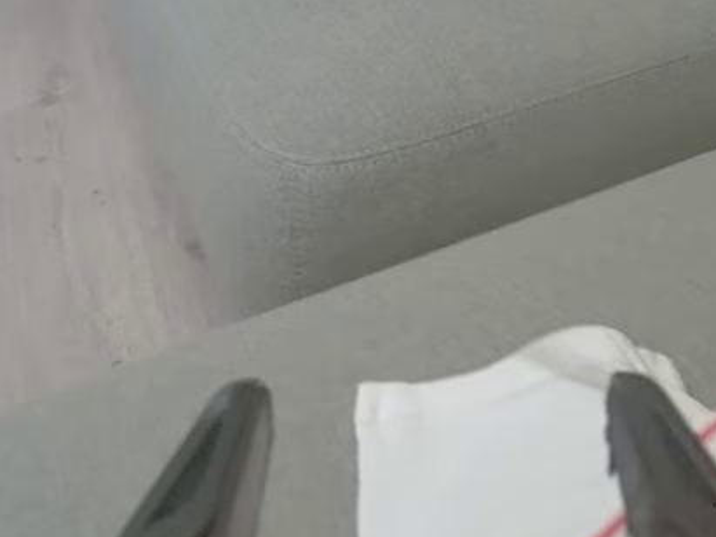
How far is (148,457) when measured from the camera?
0.33 m

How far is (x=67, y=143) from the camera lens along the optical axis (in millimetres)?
1312

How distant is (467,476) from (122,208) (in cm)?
95.2

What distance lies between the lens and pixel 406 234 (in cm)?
55.5

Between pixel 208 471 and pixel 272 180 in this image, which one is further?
pixel 272 180

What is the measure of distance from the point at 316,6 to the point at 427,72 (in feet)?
0.43

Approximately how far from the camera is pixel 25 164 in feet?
4.19

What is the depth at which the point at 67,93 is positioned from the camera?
144.4 cm

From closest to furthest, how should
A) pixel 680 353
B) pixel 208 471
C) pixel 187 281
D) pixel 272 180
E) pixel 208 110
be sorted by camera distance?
pixel 208 471 < pixel 680 353 < pixel 272 180 < pixel 208 110 < pixel 187 281

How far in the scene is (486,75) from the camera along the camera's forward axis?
1.874 ft

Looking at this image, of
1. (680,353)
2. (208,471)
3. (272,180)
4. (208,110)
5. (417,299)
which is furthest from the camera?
(208,110)

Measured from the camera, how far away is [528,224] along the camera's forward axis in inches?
17.07

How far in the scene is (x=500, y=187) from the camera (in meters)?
0.56

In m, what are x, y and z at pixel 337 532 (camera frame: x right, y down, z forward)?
(-0.007, 0.087, 0.277)

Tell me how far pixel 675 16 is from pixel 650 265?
1.025 ft

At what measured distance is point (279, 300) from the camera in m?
0.58

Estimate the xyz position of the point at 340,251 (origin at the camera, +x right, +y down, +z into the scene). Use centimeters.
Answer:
(-1.0, -1.0, 55.4)

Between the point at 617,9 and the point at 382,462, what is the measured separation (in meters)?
0.44

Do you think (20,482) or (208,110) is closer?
(20,482)

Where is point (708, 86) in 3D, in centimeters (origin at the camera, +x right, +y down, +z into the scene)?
(24.6, -12.8, 58.6)

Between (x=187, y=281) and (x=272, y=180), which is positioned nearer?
(x=272, y=180)

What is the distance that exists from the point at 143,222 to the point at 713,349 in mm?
912

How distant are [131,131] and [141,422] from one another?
1026 millimetres
